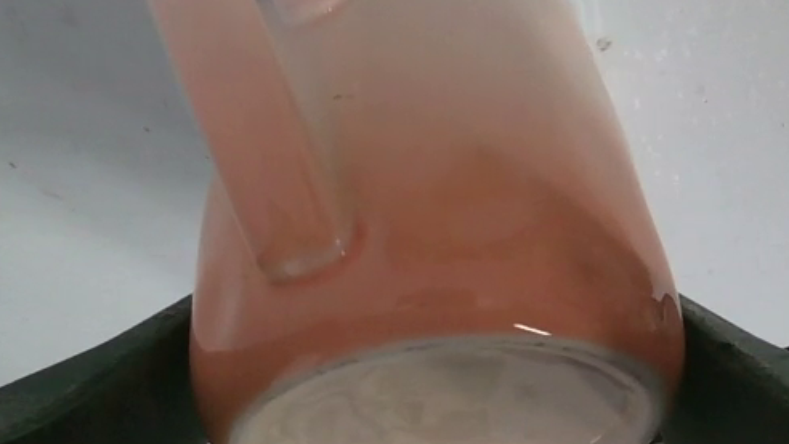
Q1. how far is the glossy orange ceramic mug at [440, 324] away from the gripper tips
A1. Approximately 6.0 cm

